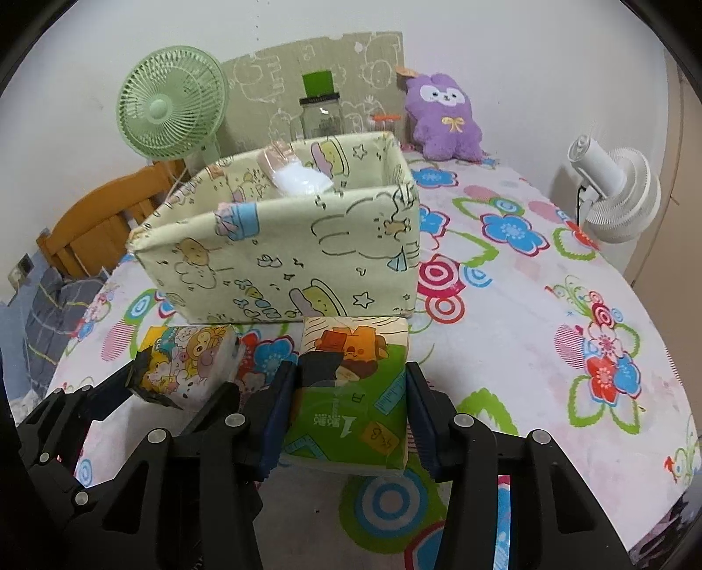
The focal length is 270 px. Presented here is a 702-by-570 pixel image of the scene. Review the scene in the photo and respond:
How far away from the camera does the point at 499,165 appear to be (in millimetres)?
403

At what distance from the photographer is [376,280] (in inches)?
6.35

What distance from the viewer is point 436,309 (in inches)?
7.57

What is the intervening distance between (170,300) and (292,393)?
0.484 ft

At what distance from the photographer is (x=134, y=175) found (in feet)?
1.632

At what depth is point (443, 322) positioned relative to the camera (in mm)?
183

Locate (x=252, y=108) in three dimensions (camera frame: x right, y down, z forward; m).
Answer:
(-0.218, -0.434, 0.467)

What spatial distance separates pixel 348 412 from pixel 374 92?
613 millimetres

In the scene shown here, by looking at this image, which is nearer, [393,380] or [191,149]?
[393,380]

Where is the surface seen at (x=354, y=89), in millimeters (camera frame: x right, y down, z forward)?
(13, -454, 451)

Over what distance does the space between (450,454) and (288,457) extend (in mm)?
65

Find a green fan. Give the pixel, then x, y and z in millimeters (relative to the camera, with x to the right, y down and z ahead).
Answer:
(169, 109), at (-279, -296, 269)

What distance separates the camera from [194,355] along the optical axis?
0.131 meters

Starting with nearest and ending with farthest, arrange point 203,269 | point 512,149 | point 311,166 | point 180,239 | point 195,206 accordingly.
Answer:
point 180,239 → point 203,269 → point 195,206 → point 311,166 → point 512,149

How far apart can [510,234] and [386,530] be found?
11.19 inches

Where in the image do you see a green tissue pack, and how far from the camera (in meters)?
(351, 394), 0.100 meters

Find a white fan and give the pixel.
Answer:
[614, 193]

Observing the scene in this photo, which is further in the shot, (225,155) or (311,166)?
(225,155)

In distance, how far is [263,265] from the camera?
15.6 cm

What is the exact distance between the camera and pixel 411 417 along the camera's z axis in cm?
9.6
